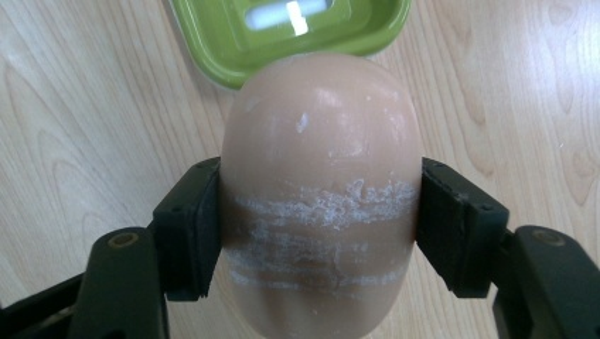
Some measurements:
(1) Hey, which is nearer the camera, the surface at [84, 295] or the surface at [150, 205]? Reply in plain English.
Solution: The surface at [84, 295] and the surface at [150, 205] differ in depth, and the closer of them is the surface at [84, 295].
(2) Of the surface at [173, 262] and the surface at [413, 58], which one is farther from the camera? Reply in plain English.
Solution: Comparing the surface at [173, 262] and the surface at [413, 58], the more distant object is the surface at [413, 58].
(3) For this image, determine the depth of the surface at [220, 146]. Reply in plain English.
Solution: The distance from the camera to the surface at [220, 146] is 160 mm.
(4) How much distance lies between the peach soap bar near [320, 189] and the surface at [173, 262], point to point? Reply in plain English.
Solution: distance from the peach soap bar near [320, 189] to the surface at [173, 262] is roughly 34 mm
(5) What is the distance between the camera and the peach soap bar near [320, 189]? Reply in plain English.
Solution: By my estimate, the peach soap bar near [320, 189] is 63 mm from the camera.
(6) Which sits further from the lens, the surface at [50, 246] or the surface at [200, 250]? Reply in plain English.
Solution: Looking at the surface at [200, 250] and the surface at [50, 246], the one further back is the surface at [50, 246].
